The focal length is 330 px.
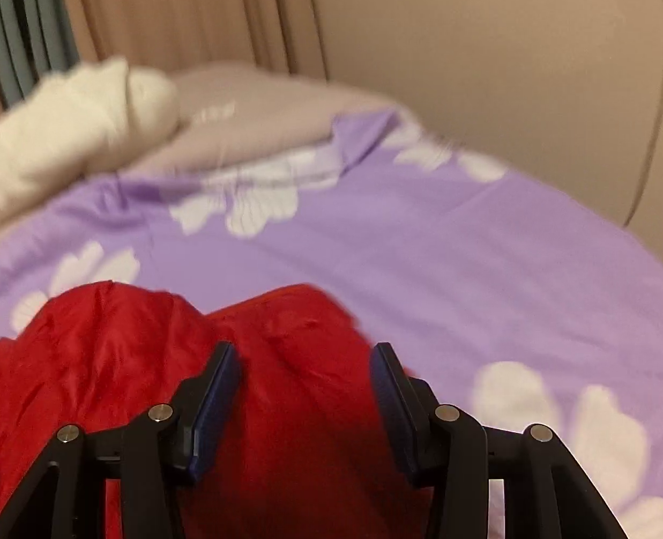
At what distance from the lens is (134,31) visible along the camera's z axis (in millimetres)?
714

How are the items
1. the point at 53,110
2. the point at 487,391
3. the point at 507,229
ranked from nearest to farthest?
the point at 487,391 → the point at 507,229 → the point at 53,110

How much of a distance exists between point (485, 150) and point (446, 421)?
0.845 meters

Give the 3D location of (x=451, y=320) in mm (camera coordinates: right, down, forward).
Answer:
(73, 31, 191)

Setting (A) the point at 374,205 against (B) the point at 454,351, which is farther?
(A) the point at 374,205

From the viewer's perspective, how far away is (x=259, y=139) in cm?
40.7

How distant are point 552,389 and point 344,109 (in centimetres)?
44.3

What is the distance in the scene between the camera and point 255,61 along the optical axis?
98.8 centimetres

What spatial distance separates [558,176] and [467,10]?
0.435 metres

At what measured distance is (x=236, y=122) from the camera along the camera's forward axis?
0.427 m

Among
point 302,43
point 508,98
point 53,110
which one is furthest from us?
point 302,43

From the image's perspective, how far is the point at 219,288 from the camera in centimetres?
22.9

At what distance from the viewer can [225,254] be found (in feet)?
0.850

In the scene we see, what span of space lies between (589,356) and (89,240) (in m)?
0.458

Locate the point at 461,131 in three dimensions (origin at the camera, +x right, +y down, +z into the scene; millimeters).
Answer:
(352, -367, 785)

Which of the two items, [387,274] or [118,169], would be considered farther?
[118,169]

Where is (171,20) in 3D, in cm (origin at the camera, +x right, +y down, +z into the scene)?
(-50.0, -81.1, 75.5)

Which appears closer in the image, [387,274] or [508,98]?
[387,274]

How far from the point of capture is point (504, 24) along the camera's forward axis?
0.500 m

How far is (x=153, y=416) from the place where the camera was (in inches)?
2.76

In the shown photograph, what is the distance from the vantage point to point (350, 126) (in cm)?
42.2

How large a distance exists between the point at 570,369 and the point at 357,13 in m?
1.109

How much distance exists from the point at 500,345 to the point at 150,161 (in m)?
0.415
